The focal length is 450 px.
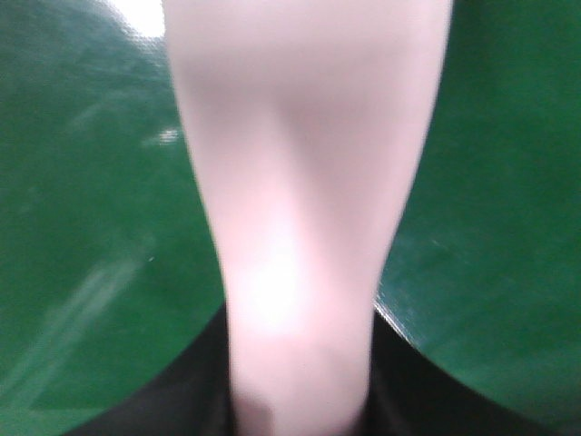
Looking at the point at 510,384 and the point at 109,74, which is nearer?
the point at 109,74

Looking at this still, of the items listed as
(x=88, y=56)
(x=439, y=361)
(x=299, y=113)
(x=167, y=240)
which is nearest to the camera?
(x=299, y=113)

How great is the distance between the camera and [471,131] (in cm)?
13.6

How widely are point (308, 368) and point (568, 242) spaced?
0.377 feet

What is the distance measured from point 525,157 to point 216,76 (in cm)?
9.8

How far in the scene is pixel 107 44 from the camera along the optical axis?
0.127m

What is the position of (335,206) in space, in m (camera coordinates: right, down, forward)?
(0.009, 0.001, 0.088)

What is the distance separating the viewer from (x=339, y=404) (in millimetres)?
81

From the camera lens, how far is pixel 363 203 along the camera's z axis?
9.9cm

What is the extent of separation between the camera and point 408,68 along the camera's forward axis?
14.2cm

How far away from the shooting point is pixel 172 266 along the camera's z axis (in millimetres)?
157

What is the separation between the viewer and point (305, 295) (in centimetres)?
8.3

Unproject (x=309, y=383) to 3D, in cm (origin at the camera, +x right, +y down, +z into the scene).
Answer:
(0.3, 3.3, 8.2)

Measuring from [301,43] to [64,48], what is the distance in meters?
0.080

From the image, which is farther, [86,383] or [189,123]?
[86,383]

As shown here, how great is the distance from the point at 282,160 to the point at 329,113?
14 mm

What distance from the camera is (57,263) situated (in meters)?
0.155

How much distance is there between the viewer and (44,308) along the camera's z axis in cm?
16.3

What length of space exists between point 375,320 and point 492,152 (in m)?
0.075

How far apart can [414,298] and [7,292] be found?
145 millimetres

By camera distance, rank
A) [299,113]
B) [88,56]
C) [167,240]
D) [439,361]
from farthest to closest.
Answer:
[439,361] > [167,240] > [88,56] > [299,113]

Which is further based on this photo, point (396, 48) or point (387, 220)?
point (387, 220)

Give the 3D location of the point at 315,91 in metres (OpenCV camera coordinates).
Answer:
(0.005, -0.022, 0.089)
